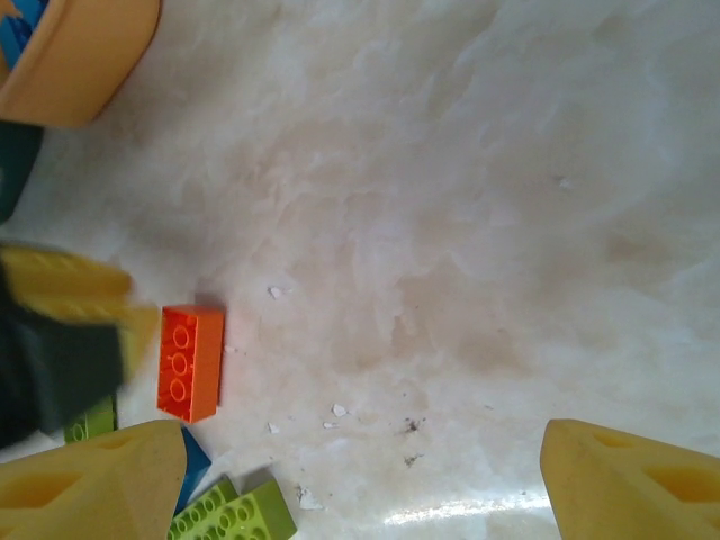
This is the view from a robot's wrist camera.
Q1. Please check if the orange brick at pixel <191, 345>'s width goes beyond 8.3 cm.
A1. no

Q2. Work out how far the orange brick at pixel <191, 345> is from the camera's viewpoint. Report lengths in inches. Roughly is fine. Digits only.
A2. 10

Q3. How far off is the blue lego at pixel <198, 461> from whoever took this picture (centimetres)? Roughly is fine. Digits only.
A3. 27

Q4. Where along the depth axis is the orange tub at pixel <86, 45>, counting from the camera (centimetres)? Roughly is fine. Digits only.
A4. 26

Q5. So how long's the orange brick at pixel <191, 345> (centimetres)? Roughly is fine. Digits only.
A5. 7

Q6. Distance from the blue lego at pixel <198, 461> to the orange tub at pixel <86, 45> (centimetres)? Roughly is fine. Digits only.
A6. 26

